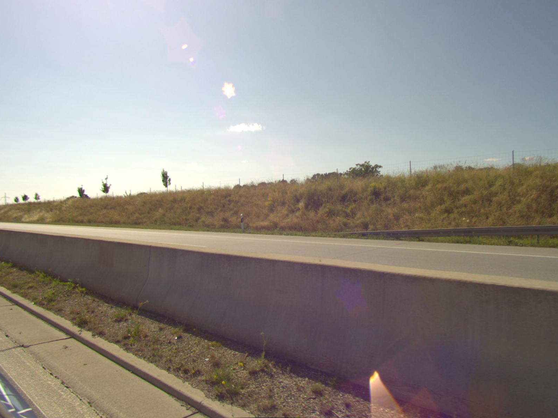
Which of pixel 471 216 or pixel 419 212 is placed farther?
pixel 419 212

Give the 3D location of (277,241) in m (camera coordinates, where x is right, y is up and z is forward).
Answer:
(-0.05, -1.34, 14.56)

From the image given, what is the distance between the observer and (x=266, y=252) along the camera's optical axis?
10.9m

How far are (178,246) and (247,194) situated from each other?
58.6 ft

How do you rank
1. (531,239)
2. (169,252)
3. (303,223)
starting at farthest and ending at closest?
(303,223)
(531,239)
(169,252)

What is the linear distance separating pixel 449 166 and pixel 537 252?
1237cm

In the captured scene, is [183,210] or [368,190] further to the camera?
[183,210]

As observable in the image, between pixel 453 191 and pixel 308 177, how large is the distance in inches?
431

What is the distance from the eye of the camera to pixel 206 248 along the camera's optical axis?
11.9 metres

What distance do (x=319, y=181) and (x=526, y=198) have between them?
13.3m

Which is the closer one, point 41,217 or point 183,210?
point 183,210

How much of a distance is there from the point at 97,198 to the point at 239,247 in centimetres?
4951

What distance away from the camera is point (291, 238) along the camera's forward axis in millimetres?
16235

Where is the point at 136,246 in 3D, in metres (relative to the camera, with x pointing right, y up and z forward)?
(-5.34, -1.38, 12.96)

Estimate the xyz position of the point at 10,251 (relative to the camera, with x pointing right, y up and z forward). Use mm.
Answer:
(-7381, -1130, 9417)

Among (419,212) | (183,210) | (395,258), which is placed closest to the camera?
(395,258)

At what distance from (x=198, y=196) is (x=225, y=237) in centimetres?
1804

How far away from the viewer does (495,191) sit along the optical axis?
18.0 m

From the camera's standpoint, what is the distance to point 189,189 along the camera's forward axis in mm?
38652

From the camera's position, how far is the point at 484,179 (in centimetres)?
1911

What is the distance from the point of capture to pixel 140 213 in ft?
124

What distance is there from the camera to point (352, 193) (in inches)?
927

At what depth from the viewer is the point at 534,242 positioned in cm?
1215
